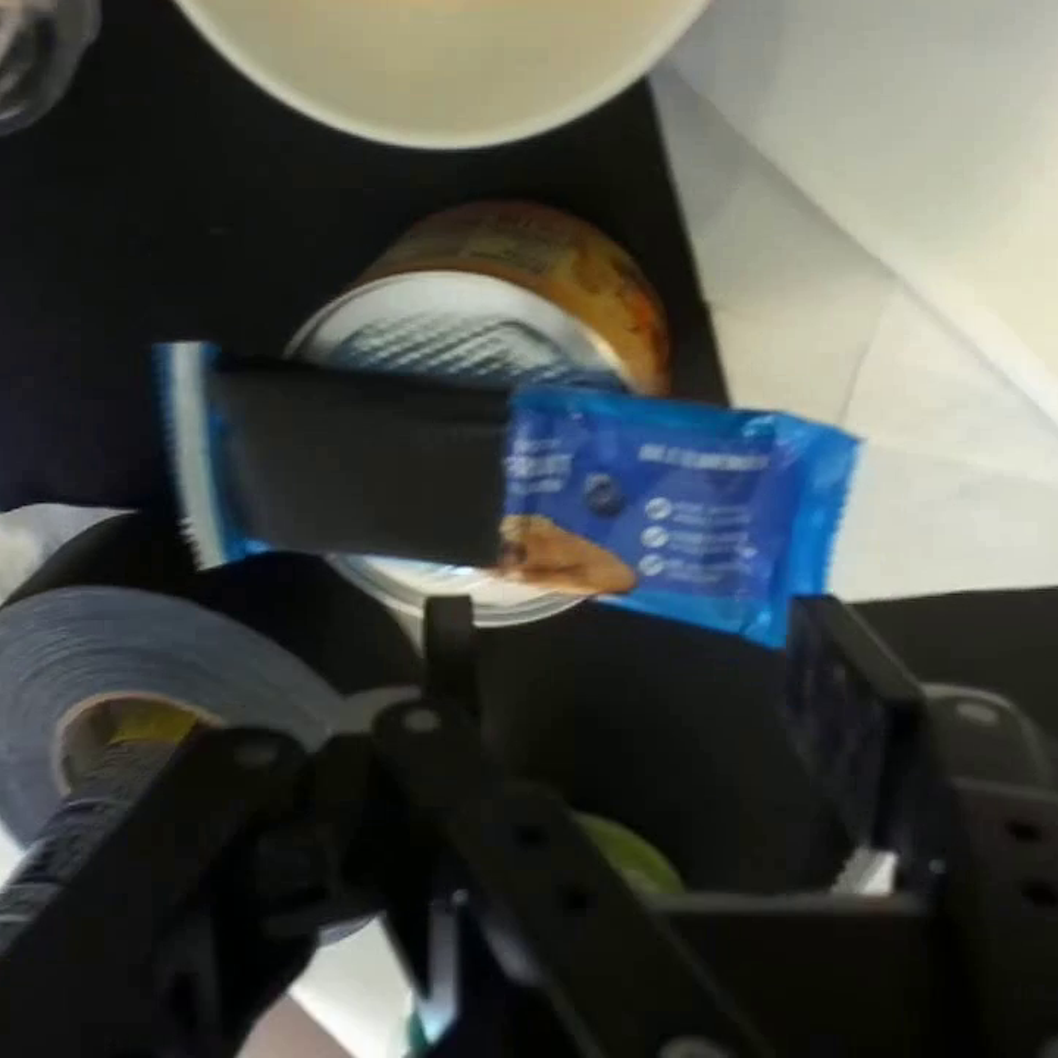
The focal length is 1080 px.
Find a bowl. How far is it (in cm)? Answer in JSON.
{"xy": [410, 71], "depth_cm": 20.8}
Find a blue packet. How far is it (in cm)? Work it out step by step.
Location: (672, 497)
Opposite edges: (505, 467), (831, 542)
Span in the image = sqrt((831 - 505)^2 + (542 - 467)^2) = 335 px
True span ≈ 5.7 cm
Distance = focal length * true span / span in the image = 1080 * 5.7 / 335 = 18.4 cm
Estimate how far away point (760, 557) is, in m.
0.184
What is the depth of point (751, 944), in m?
0.092
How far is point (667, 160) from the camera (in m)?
0.251
